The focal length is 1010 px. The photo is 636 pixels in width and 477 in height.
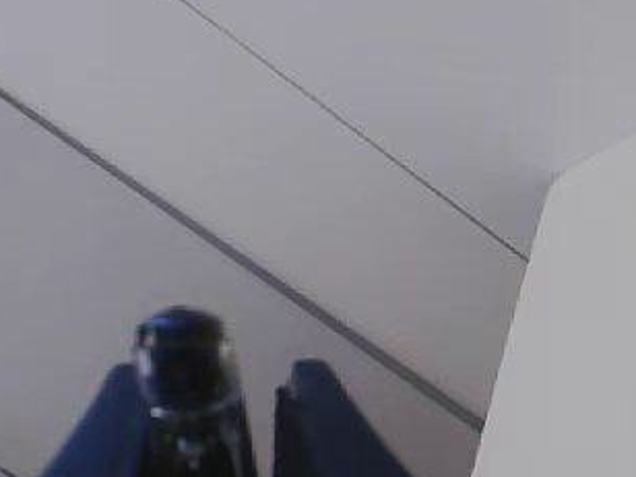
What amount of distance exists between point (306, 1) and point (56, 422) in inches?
26.87

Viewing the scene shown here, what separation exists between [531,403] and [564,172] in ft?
1.075

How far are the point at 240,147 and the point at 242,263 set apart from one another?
26.0 cm

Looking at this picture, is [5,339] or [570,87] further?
[5,339]

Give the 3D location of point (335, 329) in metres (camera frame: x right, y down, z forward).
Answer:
(0.026, 0.141, 1.599)

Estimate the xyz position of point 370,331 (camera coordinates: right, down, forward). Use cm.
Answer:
(8.0, 14.3, 159.4)

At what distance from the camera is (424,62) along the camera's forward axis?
112.2 cm

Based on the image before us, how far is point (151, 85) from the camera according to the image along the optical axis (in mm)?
1313

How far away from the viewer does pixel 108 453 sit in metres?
0.093

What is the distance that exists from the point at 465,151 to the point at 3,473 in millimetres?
731

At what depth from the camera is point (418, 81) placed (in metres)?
1.148

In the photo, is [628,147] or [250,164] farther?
[250,164]

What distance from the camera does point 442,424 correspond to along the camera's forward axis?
1.655 metres

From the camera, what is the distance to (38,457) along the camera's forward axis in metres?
1.364

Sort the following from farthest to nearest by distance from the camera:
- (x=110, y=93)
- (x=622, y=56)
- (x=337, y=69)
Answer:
(x=110, y=93), (x=337, y=69), (x=622, y=56)

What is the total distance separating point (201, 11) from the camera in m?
1.175

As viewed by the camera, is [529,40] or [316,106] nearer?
[529,40]

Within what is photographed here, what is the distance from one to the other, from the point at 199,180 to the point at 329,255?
0.216 meters

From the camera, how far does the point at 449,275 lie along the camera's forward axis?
1416 millimetres

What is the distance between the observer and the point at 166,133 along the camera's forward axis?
4.541ft

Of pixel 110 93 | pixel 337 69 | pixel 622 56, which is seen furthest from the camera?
pixel 110 93

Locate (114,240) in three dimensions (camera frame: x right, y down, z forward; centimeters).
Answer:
(-30.2, 0.4, 148.6)

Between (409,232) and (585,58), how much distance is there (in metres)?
0.399
